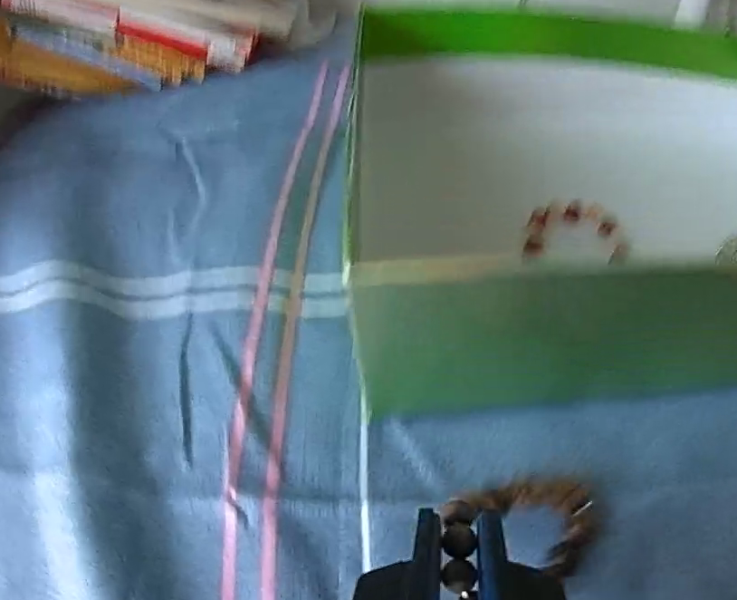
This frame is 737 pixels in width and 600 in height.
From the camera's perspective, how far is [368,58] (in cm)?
28.6

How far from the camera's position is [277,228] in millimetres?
259

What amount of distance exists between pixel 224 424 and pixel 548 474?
11.5 centimetres

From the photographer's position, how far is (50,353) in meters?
0.218

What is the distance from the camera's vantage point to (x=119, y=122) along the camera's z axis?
0.353 meters

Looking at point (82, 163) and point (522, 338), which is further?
point (82, 163)

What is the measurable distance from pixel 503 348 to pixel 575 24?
8.34 inches

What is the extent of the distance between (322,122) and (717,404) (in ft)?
0.837

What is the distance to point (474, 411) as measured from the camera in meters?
0.186

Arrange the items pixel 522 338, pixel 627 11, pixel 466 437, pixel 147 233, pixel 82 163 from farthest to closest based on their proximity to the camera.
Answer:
pixel 627 11
pixel 82 163
pixel 147 233
pixel 466 437
pixel 522 338

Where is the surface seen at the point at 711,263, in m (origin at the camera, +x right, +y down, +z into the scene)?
(0.090, -0.013, 0.129)

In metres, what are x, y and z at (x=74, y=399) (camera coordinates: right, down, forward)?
(-0.120, 0.035, 0.200)

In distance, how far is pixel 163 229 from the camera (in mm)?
270

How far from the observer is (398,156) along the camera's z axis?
0.286 m

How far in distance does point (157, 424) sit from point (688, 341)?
0.616 feet

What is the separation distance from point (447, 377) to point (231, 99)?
0.266 m

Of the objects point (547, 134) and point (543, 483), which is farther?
point (547, 134)

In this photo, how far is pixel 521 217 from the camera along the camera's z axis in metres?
0.250

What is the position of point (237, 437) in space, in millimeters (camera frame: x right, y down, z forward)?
(-47, 47, 189)

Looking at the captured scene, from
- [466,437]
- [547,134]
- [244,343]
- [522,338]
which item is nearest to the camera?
[522,338]

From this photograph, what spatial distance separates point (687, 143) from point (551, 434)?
0.750 ft

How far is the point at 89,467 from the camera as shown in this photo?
7.10 inches
